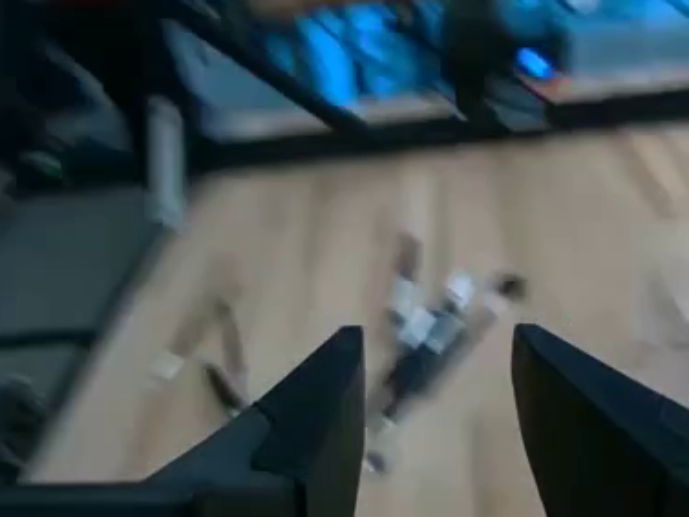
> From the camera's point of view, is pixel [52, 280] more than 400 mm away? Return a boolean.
True
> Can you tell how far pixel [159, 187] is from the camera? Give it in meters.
0.72 m
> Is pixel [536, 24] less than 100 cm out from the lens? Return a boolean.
True
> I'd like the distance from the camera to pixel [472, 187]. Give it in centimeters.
66 cm
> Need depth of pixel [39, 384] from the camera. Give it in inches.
21 in
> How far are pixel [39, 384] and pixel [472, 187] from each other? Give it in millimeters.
464 mm
